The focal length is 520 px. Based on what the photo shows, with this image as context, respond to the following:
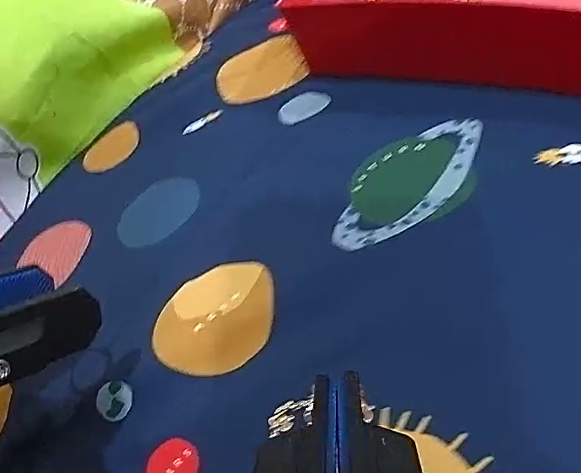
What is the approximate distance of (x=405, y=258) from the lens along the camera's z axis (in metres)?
0.172

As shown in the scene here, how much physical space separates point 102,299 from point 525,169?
17.4 cm

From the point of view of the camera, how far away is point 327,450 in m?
0.094

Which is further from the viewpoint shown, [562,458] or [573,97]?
[573,97]

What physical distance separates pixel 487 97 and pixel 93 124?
234 mm

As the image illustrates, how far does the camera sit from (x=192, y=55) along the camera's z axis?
0.342 meters

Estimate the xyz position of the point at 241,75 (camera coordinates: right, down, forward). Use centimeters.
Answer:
(-2.9, -9.1, 28.5)

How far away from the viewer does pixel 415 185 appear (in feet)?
0.627

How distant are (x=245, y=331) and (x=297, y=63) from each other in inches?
6.54

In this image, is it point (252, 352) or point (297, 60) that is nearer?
point (252, 352)

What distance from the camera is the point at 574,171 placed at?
0.171 m

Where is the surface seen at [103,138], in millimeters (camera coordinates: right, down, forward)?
(-109, -57, 288)

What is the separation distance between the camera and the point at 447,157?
195mm

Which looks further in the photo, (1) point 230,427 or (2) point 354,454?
(1) point 230,427

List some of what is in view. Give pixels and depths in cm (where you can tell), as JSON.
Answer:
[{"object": "navy sheet", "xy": [503, 245], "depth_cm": 16.2}, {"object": "gold necklace", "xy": [295, 414]}]

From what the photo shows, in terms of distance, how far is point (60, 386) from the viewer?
0.182 metres

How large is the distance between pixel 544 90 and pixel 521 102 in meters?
0.014

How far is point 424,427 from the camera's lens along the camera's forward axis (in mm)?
133
